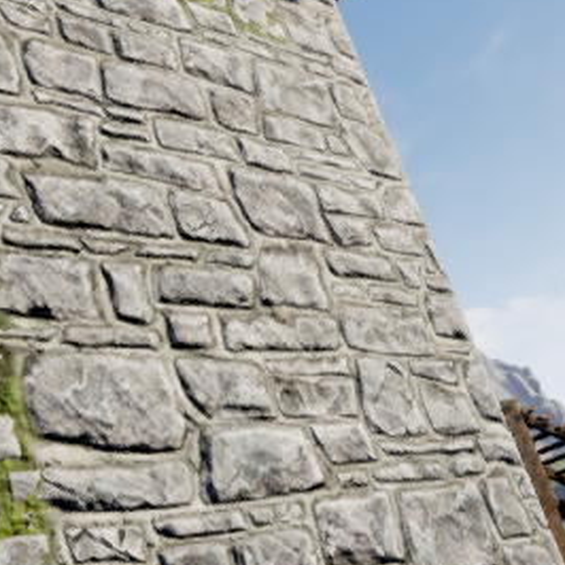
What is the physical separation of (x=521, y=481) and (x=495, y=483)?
16.2 inches

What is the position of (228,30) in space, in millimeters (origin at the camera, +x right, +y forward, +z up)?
(-676, 8010, 2786)

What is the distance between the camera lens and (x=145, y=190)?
5924mm

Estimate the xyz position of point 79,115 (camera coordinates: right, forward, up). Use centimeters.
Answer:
(-179, 590, 144)

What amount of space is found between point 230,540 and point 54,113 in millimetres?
3777

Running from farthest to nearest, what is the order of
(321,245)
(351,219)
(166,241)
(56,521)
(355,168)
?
(355,168) → (351,219) → (321,245) → (166,241) → (56,521)

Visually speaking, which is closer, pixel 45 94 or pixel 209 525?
pixel 209 525

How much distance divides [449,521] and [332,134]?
173 inches

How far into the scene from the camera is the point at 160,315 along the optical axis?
532 cm

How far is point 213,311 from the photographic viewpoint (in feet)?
18.7

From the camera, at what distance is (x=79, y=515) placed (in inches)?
160

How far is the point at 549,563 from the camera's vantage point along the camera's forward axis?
6.69 m

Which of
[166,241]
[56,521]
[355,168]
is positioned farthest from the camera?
[355,168]

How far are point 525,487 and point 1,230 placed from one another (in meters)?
5.54

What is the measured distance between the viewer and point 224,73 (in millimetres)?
7540

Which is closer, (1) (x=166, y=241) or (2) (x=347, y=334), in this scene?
(1) (x=166, y=241)

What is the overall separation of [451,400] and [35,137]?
4649 mm

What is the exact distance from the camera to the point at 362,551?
5.36 meters

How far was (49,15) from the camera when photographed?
6318mm

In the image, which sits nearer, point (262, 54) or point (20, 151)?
point (20, 151)

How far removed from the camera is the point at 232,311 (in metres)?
5.83

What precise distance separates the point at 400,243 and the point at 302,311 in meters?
2.01

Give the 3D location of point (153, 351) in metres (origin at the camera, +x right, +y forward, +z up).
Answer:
(-1.00, 5.10, -0.54)
